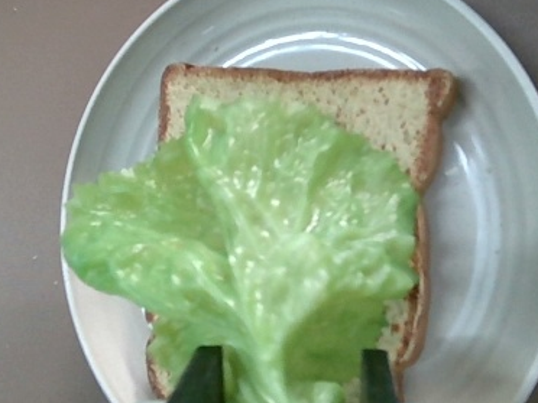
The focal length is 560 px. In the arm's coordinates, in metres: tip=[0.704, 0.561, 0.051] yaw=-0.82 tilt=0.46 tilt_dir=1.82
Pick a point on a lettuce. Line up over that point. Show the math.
Lettuce: at (261, 233)
Going straight down, the gripper lands at: (293, 380)
Offset right in the image ≈ 0.002 m
Offset up in the image ≈ 0.043 m
Image right, in the arm's axes = (cos(yaw), sin(yaw)) = (cos(-0.82), sin(-0.82)) = (0.682, -0.731)
Image up, in the arm's axes = (-sin(yaw), cos(yaw)) = (0.731, 0.682)
Move = offset right × image right + offset up × image up = 0.002 × (0.682, -0.731) + 0.043 × (0.731, 0.682) = (0.033, 0.028) m
Target = tip + move = (0.704, 0.561) + (0.033, 0.028) = (0.737, 0.589) m
Length of the move = √(0.033² + 0.028²) = 0.043 m
Lined up before the move (within 0.02 m)? 0.043 ≥ 0.02, so no
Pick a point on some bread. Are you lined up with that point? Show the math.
Bread: at (399, 109)
Going straight down, the gripper lands at: (293, 380)
Offset right in the image ≈ 0.028 m
Offset up in the image ≈ 0.082 m
Image right, in the arm's axes = (cos(yaw), sin(yaw)) = (cos(-0.82), sin(-0.82)) = (0.682, -0.731)
Image up, in the arm's axes = (-sin(yaw), cos(yaw)) = (0.731, 0.682)
Move = offset right × image right + offset up × image up = 0.028 × (0.682, -0.731) + 0.082 × (0.731, 0.682) = (0.079, 0.035) m
Target = tip + move = (0.704, 0.561) + (0.079, 0.035) = (0.783, 0.596) m
Length of the move = √(0.079² + 0.035²) = 0.086 m
Lined up (within 0.02 m)? 0.086 ≥ 0.02, so no
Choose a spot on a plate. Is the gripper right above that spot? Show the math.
Plate: at (289, 9)
Going straight down, the gripper lands at: (293, 380)
Offset right in the image ≈ -0.016 m
Offset up in the image ≈ 0.127 m
Image right, in the arm's axes = (cos(yaw), sin(yaw)) = (cos(-0.82), sin(-0.82)) = (0.682, -0.731)
Image up, in the arm's axes = (-sin(yaw), cos(yaw)) = (0.731, 0.682)
Move = offset right × image right + offset up × image up = -0.016 × (0.682, -0.731) + 0.127 × (0.731, 0.682) = (0.082, 0.098) m
Target = tip + move = (0.704, 0.561) + (0.082, 0.098) = (0.786, 0.659) m
Length of the move = √(0.082² + 0.098²) = 0.128 m
Lined up (within 0.02 m)? 0.128 ≥ 0.02, so no
